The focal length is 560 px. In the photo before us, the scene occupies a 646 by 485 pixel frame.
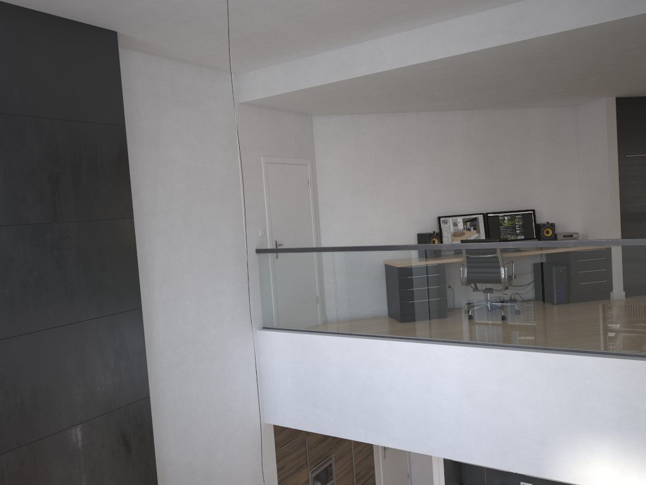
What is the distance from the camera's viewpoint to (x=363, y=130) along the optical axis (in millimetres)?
7378

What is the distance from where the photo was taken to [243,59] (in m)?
5.48

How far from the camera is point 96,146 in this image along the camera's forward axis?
425 centimetres

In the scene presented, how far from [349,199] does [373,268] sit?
2098 mm

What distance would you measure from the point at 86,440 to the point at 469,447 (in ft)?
10.4

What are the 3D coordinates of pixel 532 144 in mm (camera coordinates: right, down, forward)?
(2942, -1380, 7871)

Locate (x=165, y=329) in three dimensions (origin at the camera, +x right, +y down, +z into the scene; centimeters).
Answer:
(-145, 80, 515)

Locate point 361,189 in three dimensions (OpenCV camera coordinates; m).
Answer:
(0.51, -0.71, 7.41)

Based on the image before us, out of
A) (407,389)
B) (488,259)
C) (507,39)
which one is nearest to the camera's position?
(507,39)

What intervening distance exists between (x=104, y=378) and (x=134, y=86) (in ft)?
8.23

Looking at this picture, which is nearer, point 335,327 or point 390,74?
point 390,74

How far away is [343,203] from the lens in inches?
290

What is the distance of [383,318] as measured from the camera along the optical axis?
5.44 metres

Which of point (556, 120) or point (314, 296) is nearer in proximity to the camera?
point (314, 296)

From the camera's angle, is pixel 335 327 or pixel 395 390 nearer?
pixel 395 390

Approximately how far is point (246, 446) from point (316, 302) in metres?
1.75

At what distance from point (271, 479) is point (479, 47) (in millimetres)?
4997

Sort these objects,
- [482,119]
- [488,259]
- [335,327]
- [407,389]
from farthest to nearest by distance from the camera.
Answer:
[482,119] → [335,327] → [407,389] → [488,259]

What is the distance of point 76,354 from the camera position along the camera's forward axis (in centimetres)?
406

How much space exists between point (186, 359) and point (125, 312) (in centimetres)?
112

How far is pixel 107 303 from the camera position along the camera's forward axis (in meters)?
4.29

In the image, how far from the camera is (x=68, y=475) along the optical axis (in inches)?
157

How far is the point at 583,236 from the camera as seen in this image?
807cm
